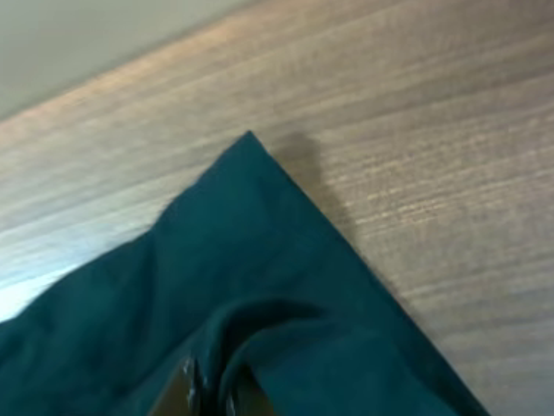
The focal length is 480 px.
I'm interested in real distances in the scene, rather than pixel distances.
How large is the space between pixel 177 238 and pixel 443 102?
0.559ft

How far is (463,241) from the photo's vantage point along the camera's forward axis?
0.26m

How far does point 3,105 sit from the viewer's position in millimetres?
347

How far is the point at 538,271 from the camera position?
24.6cm

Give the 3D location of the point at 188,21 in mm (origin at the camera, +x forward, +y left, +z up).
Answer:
(326, 62, 130)

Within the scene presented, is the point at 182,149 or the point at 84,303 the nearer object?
the point at 84,303

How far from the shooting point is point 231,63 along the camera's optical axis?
1.048 ft

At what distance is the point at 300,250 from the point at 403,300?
0.06m

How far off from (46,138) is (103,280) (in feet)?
0.43

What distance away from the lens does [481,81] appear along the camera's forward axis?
0.903ft

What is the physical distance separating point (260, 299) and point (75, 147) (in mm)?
182

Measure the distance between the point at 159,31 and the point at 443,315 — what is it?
25.5 cm

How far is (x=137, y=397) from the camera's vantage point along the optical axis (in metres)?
0.28

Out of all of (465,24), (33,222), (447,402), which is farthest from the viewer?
(33,222)

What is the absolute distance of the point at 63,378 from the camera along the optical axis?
284 mm

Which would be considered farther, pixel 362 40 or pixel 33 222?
pixel 33 222

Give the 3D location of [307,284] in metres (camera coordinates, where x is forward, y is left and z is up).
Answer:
(0.266, -0.016, -0.042)

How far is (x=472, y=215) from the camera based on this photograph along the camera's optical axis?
259 mm

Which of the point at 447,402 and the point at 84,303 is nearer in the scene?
the point at 447,402

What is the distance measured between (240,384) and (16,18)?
0.29m

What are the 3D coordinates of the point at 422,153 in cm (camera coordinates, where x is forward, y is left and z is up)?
(27.4, -7.9, 3.0)

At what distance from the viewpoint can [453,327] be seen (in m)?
0.25

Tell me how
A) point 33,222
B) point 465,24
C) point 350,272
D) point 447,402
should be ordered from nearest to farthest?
1. point 447,402
2. point 350,272
3. point 465,24
4. point 33,222
